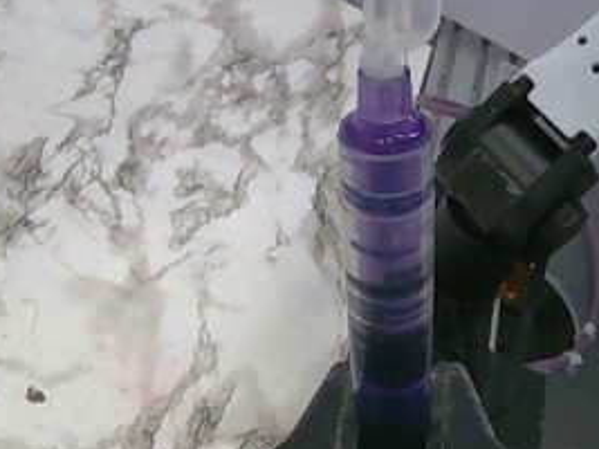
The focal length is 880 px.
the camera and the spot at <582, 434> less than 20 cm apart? no
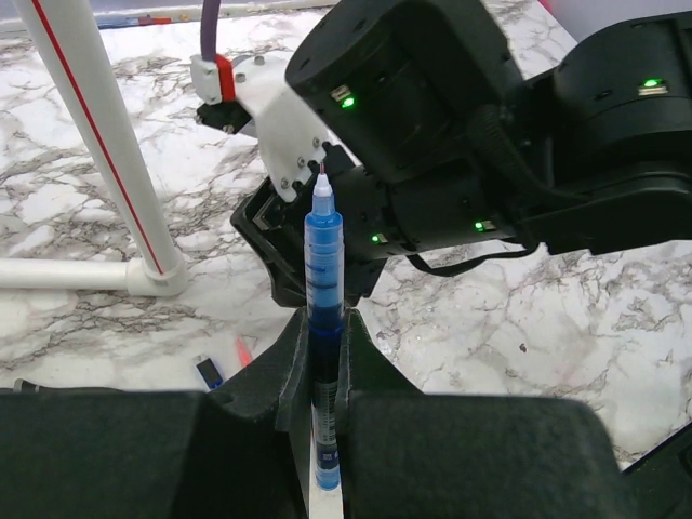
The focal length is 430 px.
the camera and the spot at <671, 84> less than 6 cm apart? no
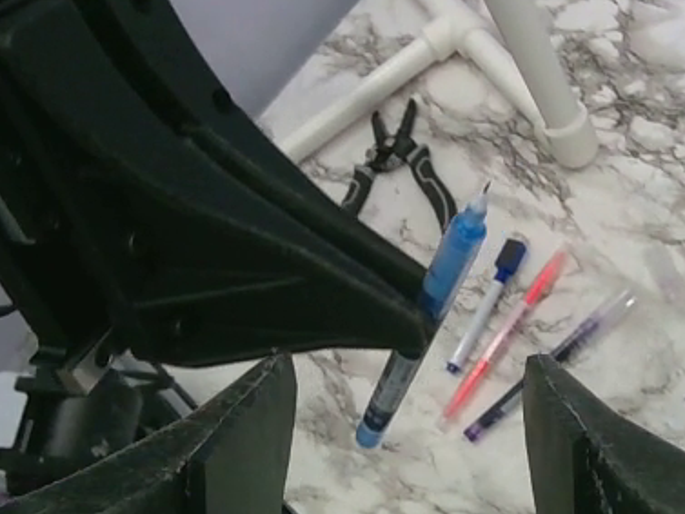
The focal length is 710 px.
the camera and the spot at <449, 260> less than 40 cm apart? yes
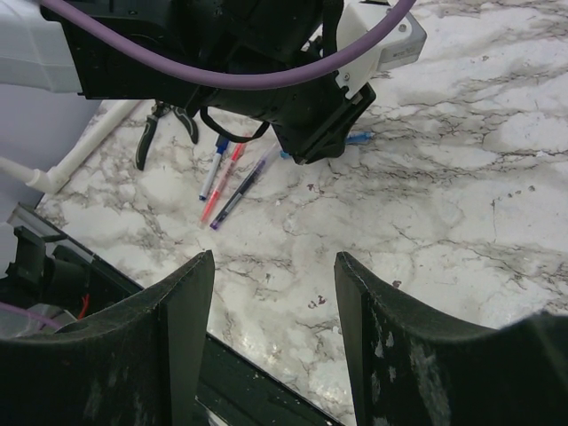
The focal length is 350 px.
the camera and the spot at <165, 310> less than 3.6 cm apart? no
